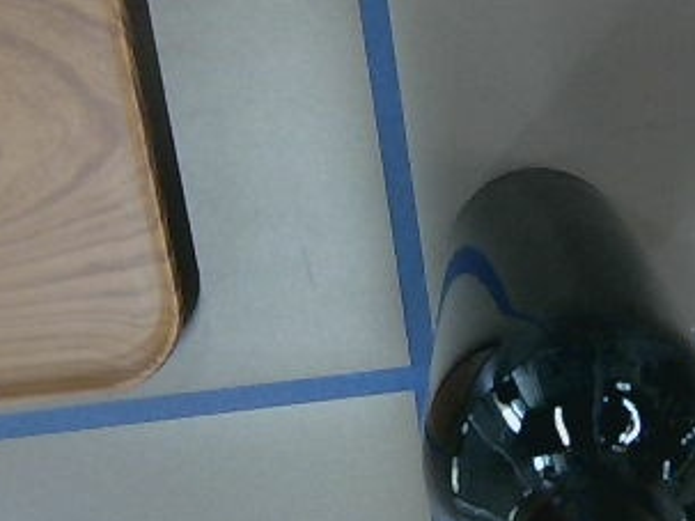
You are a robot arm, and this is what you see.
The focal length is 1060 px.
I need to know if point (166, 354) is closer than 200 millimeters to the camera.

no

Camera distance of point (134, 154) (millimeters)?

388 millimeters

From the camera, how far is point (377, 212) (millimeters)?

389 millimeters

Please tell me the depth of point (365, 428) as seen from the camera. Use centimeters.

41.6 centimeters

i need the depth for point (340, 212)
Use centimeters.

39.0 centimeters

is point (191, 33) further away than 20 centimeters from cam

yes

